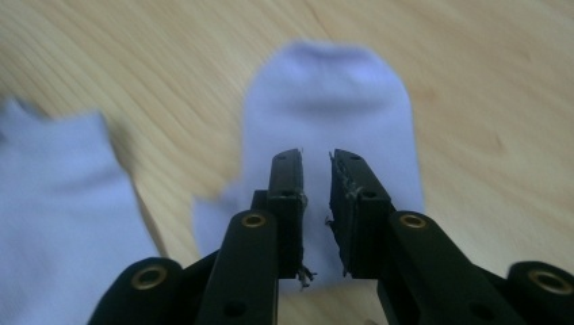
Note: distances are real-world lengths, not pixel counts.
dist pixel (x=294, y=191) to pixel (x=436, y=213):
0.092m
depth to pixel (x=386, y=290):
0.071m
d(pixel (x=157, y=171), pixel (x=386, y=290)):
0.114m
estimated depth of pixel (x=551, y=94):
0.161m
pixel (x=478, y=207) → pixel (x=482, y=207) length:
0.002m
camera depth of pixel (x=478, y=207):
0.138m
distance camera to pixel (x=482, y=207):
0.138m
